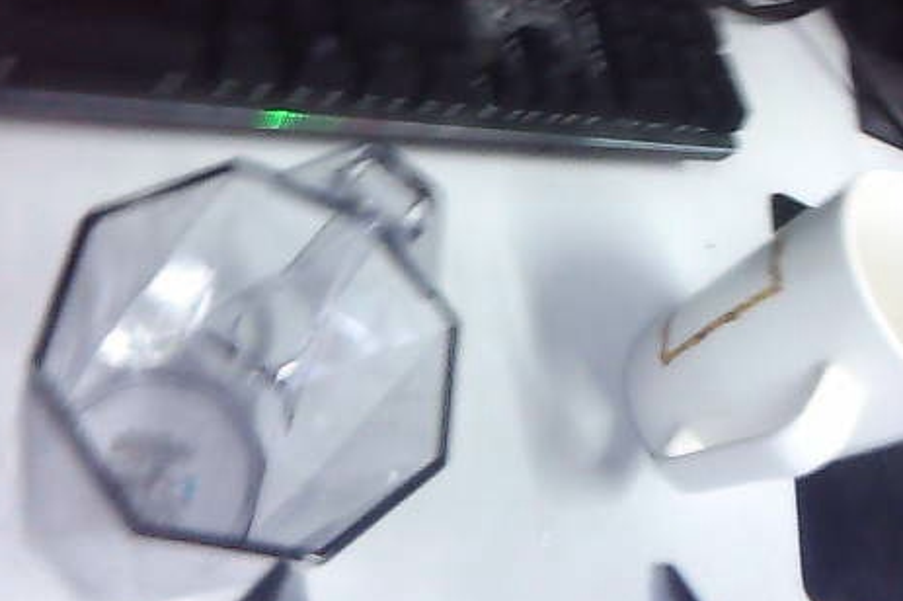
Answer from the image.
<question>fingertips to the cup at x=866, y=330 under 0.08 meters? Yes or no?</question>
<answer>No.</answer>
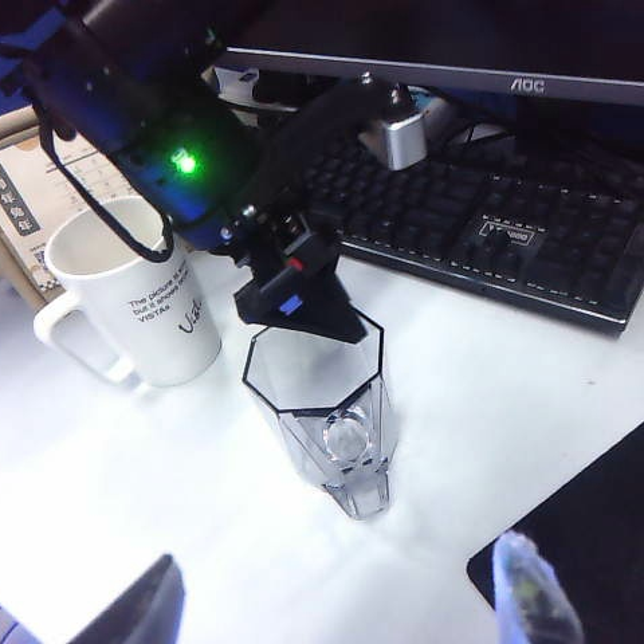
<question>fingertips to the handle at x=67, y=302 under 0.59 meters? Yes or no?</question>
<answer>Yes.</answer>
